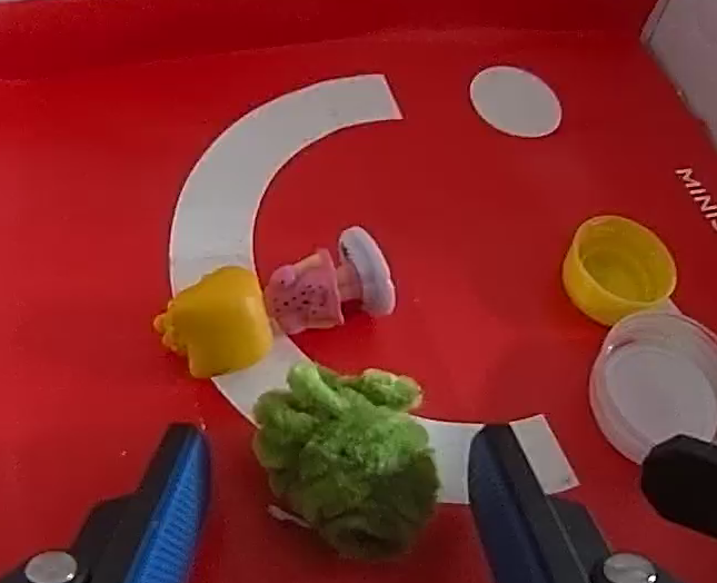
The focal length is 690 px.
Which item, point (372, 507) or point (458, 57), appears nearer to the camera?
point (372, 507)

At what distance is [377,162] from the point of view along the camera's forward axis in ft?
0.622

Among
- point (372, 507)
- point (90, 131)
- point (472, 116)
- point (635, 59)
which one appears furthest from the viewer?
point (635, 59)

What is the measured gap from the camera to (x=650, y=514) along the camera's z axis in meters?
0.140

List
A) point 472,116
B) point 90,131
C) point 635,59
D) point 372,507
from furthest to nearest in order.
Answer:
point 635,59 > point 472,116 > point 90,131 > point 372,507

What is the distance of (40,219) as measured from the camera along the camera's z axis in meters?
0.157

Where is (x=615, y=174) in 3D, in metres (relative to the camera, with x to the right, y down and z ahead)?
(0.083, -0.037, 0.206)

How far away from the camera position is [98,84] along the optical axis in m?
0.185

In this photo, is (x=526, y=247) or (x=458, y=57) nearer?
(x=526, y=247)

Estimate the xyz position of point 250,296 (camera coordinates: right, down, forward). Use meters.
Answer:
(-0.022, 0.001, 0.136)

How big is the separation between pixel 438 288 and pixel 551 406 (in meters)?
0.040

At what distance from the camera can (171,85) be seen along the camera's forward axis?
190 mm

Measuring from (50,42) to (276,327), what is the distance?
0.360 feet

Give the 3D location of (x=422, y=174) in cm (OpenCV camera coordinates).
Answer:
(1.8, -3.3, 19.0)

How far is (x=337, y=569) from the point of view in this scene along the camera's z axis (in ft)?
0.404

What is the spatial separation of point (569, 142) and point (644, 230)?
47 millimetres

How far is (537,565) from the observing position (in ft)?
0.268

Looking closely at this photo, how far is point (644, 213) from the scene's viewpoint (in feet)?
0.652

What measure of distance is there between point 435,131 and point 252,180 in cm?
5.9

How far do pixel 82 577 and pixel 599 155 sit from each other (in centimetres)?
19.3

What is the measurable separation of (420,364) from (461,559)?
46mm

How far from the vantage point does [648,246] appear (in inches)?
6.88

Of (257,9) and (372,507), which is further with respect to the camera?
(257,9)
